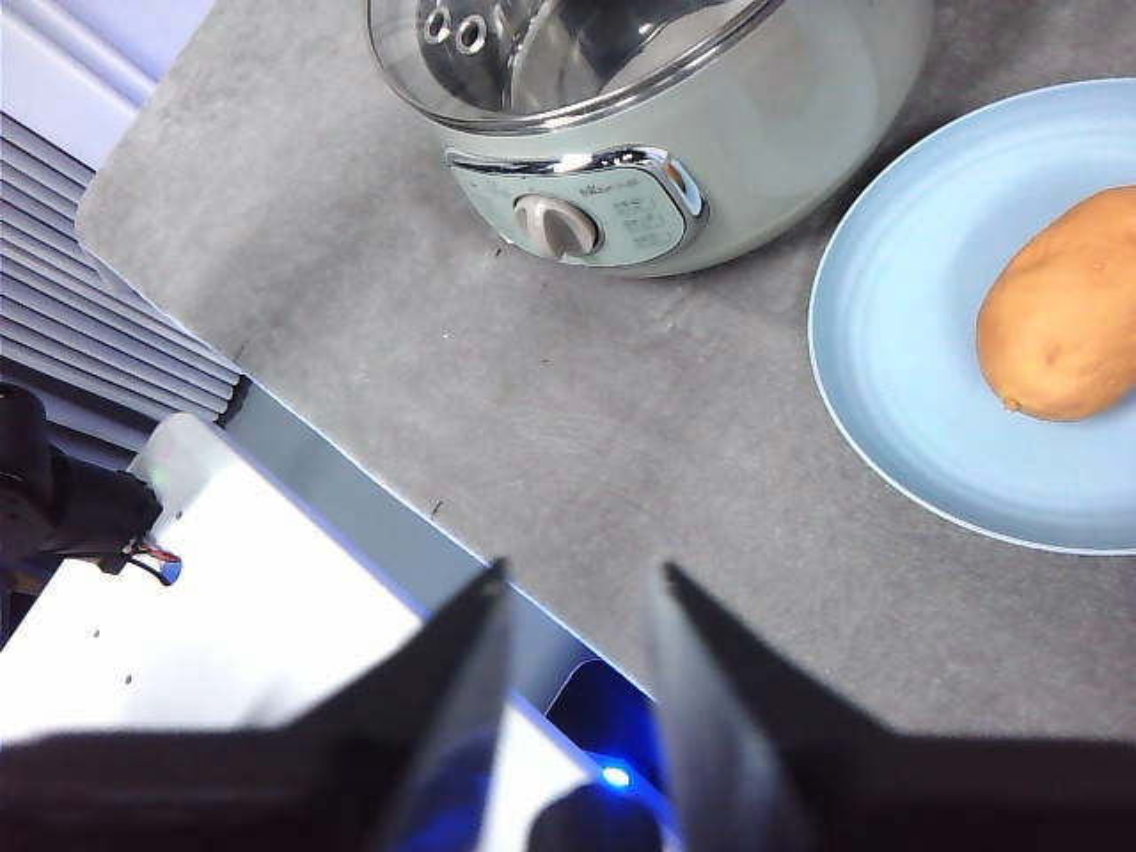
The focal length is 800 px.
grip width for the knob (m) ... 0.038
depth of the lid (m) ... 0.411
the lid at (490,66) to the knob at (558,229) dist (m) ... 0.119
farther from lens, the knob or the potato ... knob
